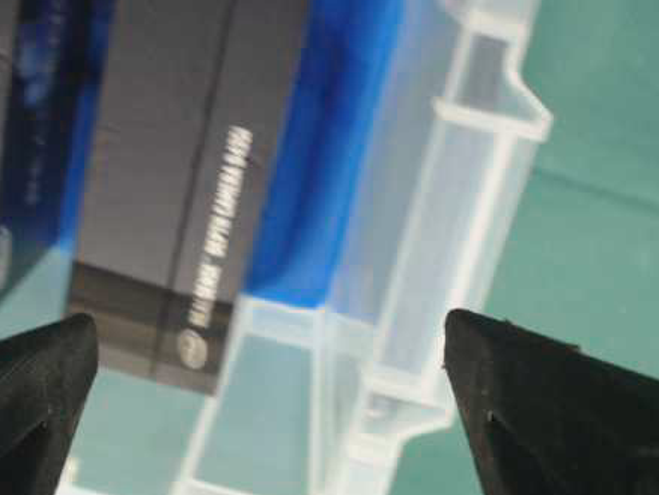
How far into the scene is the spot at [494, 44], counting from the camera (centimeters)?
22.0 cm or so.
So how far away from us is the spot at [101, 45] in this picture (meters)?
About 0.364 m.
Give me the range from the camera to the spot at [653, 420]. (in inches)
Looks like 3.9 in.
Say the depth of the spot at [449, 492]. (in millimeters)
Depth: 433 mm.
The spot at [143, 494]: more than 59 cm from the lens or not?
no
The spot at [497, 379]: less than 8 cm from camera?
no
